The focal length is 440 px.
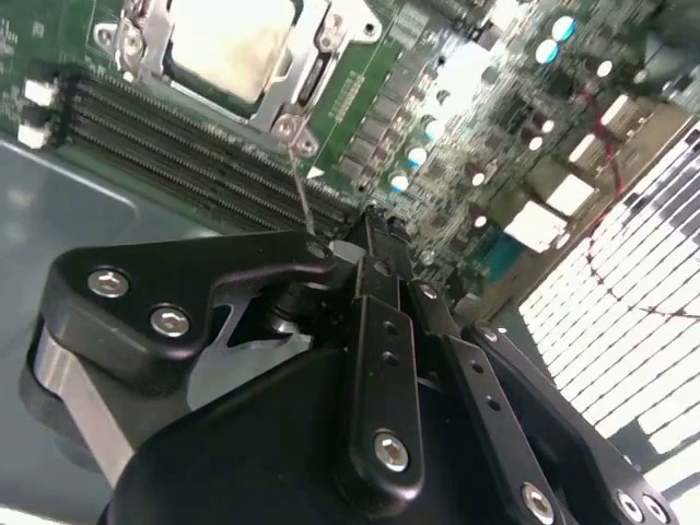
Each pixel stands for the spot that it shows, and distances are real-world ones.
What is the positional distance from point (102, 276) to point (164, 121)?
0.145 metres

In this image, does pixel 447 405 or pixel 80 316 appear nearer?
pixel 80 316

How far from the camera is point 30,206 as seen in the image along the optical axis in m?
0.198

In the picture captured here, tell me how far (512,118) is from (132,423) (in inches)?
7.33

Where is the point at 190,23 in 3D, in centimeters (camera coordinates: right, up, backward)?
(-6.1, 9.3, -16.8)

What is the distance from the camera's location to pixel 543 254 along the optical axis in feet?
0.648

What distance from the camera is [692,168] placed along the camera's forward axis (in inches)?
5.89

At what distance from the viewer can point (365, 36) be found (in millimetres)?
174

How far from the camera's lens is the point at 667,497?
0.365 feet

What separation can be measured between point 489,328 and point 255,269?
0.067 meters

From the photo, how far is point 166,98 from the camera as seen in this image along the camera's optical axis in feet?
0.619

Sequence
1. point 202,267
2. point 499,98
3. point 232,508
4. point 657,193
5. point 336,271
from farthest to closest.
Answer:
point 499,98 > point 657,193 > point 336,271 > point 202,267 > point 232,508

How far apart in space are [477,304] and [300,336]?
0.126m

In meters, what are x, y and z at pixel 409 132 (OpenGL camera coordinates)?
(0.028, 0.057, -0.195)

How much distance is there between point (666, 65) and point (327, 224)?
0.511 feet

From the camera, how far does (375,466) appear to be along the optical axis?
5.9 centimetres

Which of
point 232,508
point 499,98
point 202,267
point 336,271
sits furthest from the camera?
point 499,98

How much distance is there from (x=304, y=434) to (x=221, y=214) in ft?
0.556

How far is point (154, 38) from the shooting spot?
0.172m

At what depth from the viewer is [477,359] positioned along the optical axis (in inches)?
3.77

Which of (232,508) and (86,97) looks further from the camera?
(86,97)

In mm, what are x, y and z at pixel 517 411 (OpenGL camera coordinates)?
(40, -35, -101)

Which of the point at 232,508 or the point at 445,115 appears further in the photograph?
the point at 445,115
